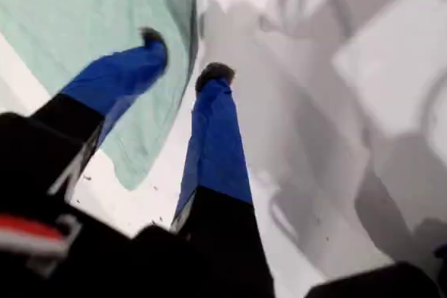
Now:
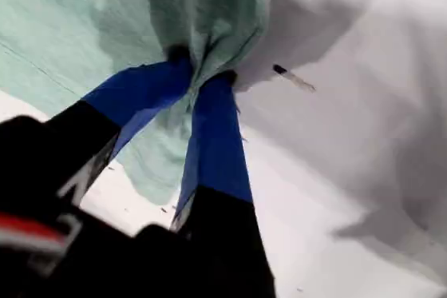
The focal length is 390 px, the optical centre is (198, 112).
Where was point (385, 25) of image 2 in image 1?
[290, 48]
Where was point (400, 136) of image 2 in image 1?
[309, 138]
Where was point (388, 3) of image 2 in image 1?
[290, 32]
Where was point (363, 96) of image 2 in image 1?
[283, 103]
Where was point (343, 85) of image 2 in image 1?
[270, 94]
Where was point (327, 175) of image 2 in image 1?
[265, 176]
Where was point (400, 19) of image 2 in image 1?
[298, 43]
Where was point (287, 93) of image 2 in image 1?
[236, 101]
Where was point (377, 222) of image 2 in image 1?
[303, 226]
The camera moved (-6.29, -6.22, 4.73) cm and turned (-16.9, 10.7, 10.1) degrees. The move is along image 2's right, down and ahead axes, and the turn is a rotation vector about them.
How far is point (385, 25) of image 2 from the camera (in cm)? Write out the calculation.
Match in image 1: (290, 48)
Lens distortion: small
Corrected for the turn = (290, 48) rotated by (16.9, -10.7, -10.1) degrees = (197, -87)
Shift in x = 197 - 385 = -188 px
Pixels from centre = 197 - 198 = -1 px
Depth = (focal length * move right - pixels from centre * move ahead) / shift = (390 * (-6.29) - (-1) * 4.73) / (-188) = (-2453.1 - (-4.73)) / (-188) = -2448.37 / (-188) = 13.0 cm
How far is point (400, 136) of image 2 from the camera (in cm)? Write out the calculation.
Match in image 1: (309, 138)
Lens distortion: small
Corrected for the turn = (309, 138) rotated by (16.9, -10.7, -10.1) degrees = (228, 9)
Shift in x = 228 - 400 = -172 px
Pixels from centre = 228 - 198 = 30 px
Depth = (focal length * move right - pixels from centre * move ahead) / shift = (390 * (-6.29) - 30 * 4.73) / (-172) = (-2453.1 - 141.9) / (-172) = -2595 / (-172) = 15.1 cm
